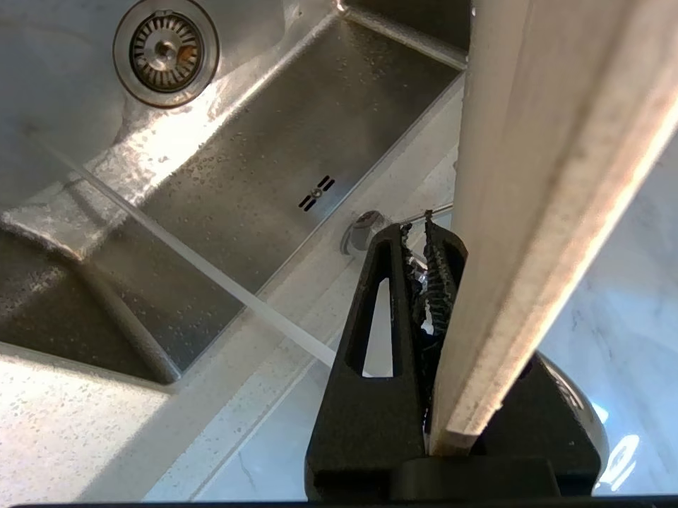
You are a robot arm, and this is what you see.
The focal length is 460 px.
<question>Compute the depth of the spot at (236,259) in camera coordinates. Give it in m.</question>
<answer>0.519 m</answer>
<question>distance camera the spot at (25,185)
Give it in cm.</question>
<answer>47.1 cm</answer>
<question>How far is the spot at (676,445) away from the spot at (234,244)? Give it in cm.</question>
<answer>51.0 cm</answer>
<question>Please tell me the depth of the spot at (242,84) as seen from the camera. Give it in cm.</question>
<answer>58.4 cm</answer>
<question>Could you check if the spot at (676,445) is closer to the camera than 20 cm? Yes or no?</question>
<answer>no</answer>
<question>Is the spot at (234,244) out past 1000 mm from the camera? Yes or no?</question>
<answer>no</answer>
